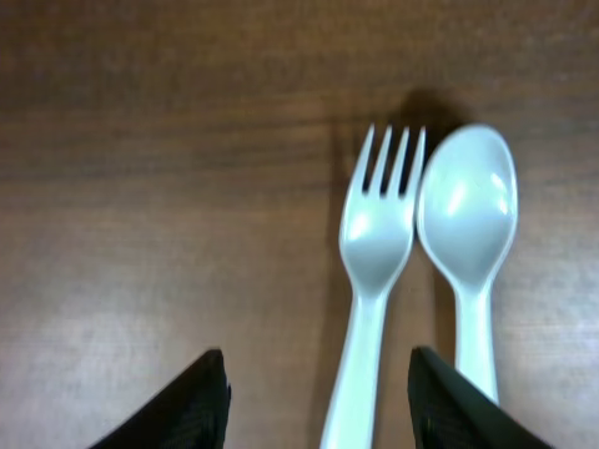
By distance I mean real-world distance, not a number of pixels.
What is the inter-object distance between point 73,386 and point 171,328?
56 millimetres

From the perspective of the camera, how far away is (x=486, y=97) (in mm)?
125

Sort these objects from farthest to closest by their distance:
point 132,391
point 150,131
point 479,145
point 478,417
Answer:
point 132,391
point 150,131
point 479,145
point 478,417

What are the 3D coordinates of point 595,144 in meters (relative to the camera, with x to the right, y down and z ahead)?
(0.097, -0.026, 0.127)

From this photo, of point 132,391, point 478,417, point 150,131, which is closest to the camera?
point 478,417

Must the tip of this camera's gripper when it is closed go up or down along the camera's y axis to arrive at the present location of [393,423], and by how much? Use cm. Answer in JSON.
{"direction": "down", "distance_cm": 5.2}

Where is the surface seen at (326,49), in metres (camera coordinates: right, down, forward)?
(0.008, -0.054, 0.124)

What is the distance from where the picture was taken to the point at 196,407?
73mm

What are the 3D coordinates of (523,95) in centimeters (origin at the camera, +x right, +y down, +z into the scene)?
(7.1, -4.1, 12.4)

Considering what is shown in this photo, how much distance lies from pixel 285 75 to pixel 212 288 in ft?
0.269

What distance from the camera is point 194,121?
0.135m

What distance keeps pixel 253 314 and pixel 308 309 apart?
0.071 ft

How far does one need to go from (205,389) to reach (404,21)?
11.3 centimetres

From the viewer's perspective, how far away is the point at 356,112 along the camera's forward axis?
0.130 meters

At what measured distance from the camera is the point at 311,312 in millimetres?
157

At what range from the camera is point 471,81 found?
12.4 cm

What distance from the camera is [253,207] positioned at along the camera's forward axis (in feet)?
0.472

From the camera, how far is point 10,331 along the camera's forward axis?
17.1cm

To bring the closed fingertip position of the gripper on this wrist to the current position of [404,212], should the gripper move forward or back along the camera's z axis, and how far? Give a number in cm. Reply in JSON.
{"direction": "forward", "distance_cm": 3.8}

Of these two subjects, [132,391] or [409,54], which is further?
[132,391]

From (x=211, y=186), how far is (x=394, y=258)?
0.068m

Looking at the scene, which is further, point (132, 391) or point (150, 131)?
point (132, 391)

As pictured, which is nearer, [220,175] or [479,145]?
[479,145]

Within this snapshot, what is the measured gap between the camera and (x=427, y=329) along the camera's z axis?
155mm

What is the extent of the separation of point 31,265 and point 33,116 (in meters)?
0.057

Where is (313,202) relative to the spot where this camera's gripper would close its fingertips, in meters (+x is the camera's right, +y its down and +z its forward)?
(0.001, -0.042, 0.046)

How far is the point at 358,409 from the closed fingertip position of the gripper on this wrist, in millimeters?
87
